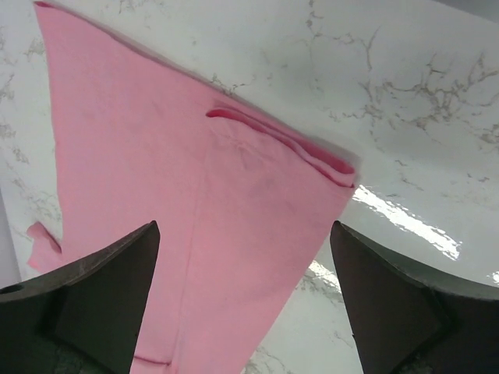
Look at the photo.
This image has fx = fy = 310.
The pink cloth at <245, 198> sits 4.2 in from the gripper's fingertips.
